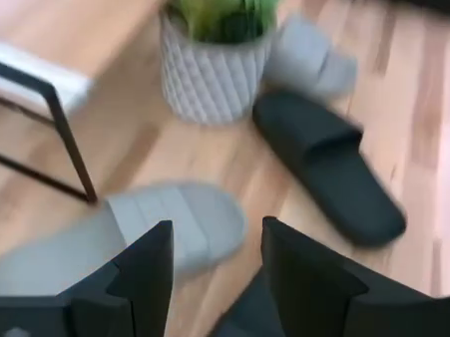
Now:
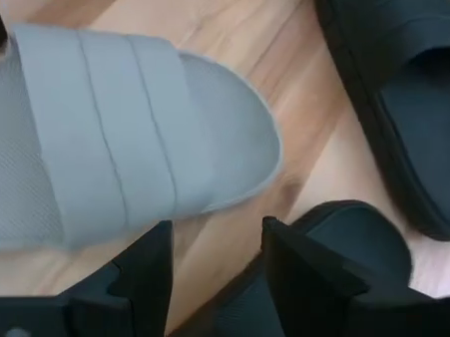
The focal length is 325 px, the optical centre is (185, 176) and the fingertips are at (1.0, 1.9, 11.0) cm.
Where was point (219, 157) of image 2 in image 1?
[211, 232]
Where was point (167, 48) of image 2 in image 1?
[172, 187]
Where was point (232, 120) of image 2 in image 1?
[215, 211]
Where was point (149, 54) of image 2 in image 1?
[164, 193]
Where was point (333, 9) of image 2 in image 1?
[264, 130]
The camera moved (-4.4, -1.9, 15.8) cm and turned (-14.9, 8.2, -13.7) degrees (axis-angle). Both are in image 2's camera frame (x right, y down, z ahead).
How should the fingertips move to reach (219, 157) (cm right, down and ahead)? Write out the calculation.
Same point in image 1: (211, 232)
Lens distortion: small
With the camera's turn undone = (211, 232) rotated by (14.9, -8.2, 13.7) degrees = (161, 146)
Shift in x = 161 - 219 = -58 px
Pixels from centre = 161 - 185 = -24 px
Depth = (focal length × move right - pixels from centre × move ahead) / shift = (325 × (-4.4) - (-24) × 15.8) / (-58) = (-1430 - (-379.2)) / (-58) = -1050.8 / (-58) = 18.1 cm
Right of the camera = (x - centre x) × depth / focal length = (219 - 185) × 18.1 / 325 = 1.9 cm
Down from the camera = (y - centre y) × depth / focal length = (157 - 176) × 18.1 / 325 = -1.1 cm
Offset = (right, down, depth) - fingertips = (1.9, -1.1, 18.1) - (1.0, 1.9, 11.0) = (0.9, -3.0, 7.1) cm
Between the fingers? no
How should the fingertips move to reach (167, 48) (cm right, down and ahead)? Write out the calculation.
Same point in image 1: (172, 187)
Lens distortion: small
With the camera's turn undone = (172, 187) rotated by (14.9, -8.2, 13.7) degrees = (132, 92)
Shift in y = 92 - 48 = 44 px
Pixels from centre = 92 - 176 = -84 px
Depth = (focal length × move down - pixels from centre × move ahead) / shift = (325 × (-1.9) - (-84) × 15.8) / 44 = (-617.5 - (-1327.2)) / 44 = 709.7 / 44 = 16.1 cm
Right of the camera = (x - centre x) × depth / focal length = (167 - 185) × 16.1 / 325 = -0.9 cm
Down from the camera = (y - centre y) × depth / focal length = (48 - 176) × 16.1 / 325 = -6.3 cm
Offset = (right, down, depth) - fingertips = (-0.9, -6.3, 16.1) - (1.0, 1.9, 11.0) = (-1.9, -8.2, 5.1) cm
Between the fingers? no
